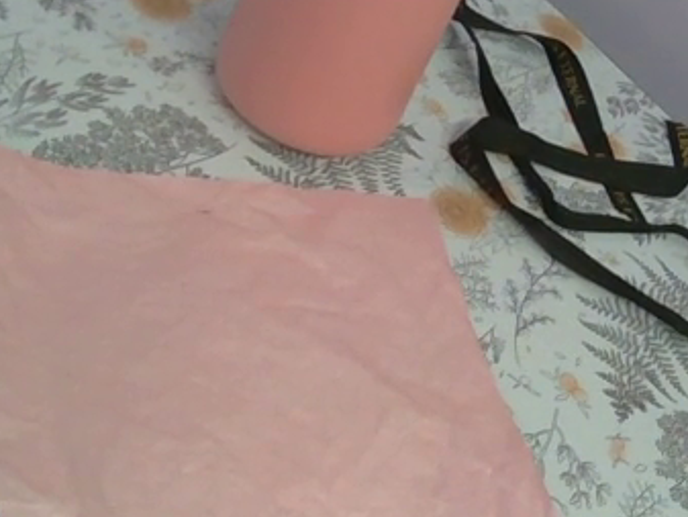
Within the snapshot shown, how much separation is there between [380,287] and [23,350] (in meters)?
0.192

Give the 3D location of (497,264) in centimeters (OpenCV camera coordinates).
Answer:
(9.6, 0.4, 54.8)

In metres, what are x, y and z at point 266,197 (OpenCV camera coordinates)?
(-0.043, -0.035, 0.507)

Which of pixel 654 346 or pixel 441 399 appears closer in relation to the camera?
pixel 441 399

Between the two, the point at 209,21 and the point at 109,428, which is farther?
the point at 209,21

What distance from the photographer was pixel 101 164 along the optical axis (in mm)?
479

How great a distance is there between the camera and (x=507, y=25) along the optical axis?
0.738 metres

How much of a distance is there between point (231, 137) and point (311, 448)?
0.202 meters

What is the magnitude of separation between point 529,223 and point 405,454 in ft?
0.684

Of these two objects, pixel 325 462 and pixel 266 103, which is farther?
pixel 266 103

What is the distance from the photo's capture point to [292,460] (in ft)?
1.343

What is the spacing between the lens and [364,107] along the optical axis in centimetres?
51.3

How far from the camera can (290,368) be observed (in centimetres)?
44.1

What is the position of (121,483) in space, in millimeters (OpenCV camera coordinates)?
(-91, 92, 375)

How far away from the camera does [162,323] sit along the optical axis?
431mm

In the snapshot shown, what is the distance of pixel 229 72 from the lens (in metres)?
0.527

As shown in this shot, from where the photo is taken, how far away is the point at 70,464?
14.64 inches

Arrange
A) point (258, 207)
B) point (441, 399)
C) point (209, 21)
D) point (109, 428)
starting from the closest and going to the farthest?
1. point (109, 428)
2. point (441, 399)
3. point (258, 207)
4. point (209, 21)

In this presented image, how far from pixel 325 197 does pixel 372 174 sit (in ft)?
0.150

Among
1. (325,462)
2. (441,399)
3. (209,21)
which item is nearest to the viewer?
(325,462)

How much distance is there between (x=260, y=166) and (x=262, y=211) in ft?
0.117

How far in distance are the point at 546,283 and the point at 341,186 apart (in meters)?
0.142

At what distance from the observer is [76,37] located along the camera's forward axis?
1.745 ft
